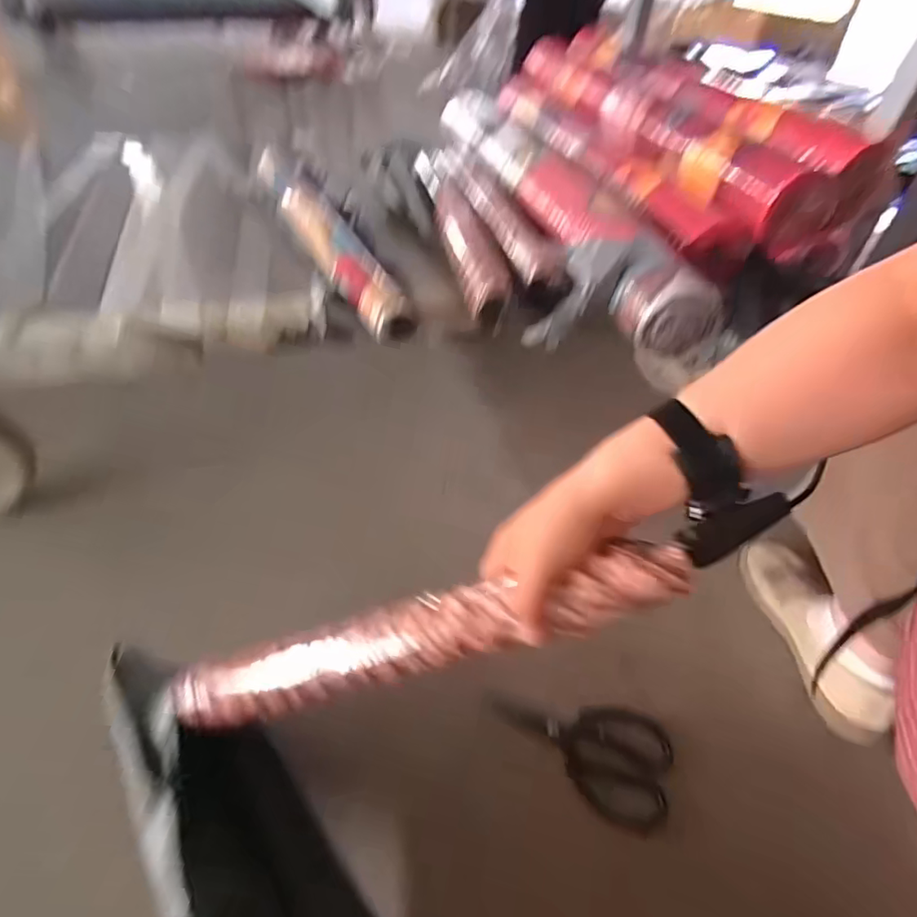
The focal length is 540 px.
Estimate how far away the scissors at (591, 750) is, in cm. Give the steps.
Opposite edges: (503, 696), (638, 832)
Actual span parallel to the image plane ≈ 20.9 cm
Span in the image = √((638 - 503)² + (832 - 696)²) = 192 px
Depth = focal length × actual span / span in the image = 540 × 20.9 / 192 = 58.8 cm
